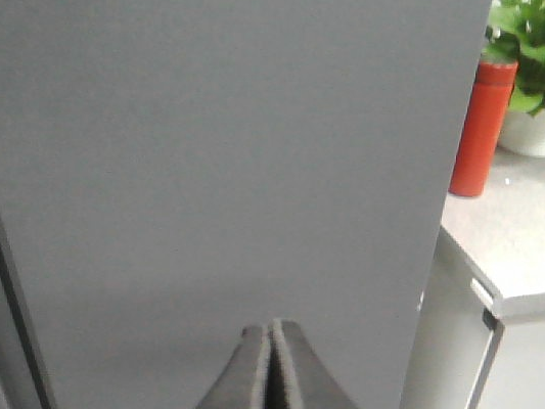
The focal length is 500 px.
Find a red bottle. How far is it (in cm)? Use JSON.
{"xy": [483, 127], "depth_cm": 78.8}
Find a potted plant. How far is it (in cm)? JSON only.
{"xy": [544, 55], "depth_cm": 83.8}
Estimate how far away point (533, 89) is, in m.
0.90
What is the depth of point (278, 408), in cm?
9.4
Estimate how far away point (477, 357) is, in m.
0.77
